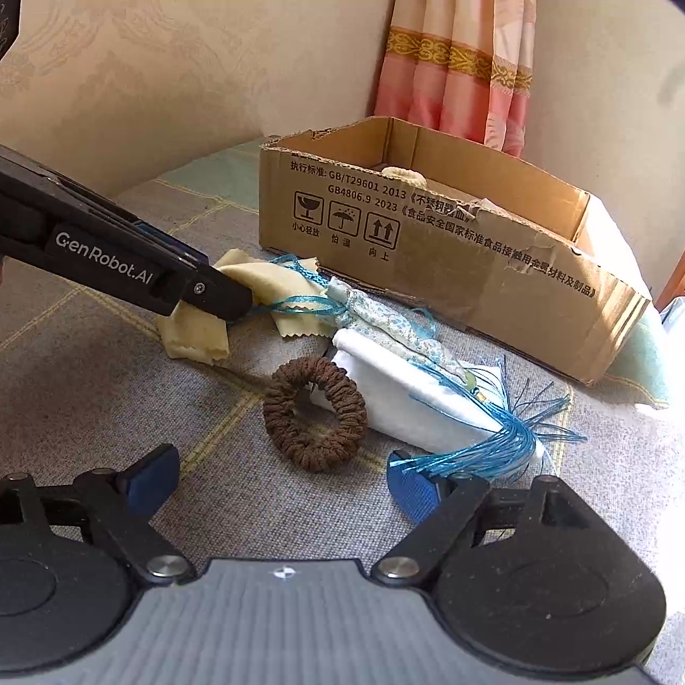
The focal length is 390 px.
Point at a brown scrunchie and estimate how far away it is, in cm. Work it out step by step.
Position in the image: (316, 455)
Endpoints: (287, 363), (341, 463)
Size in the image = √((341 - 287)² + (463 - 363)²) = 114 px
Physical size ≈ 4.6 cm
Distance from the camera = focal length · physical size / size in the image = 390 · 4.6 / 114 = 15.7 cm
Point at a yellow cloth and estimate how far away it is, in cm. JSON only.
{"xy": [207, 331], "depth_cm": 17.3}
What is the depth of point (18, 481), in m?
0.083
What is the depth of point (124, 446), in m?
0.160
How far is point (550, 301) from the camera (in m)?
0.178
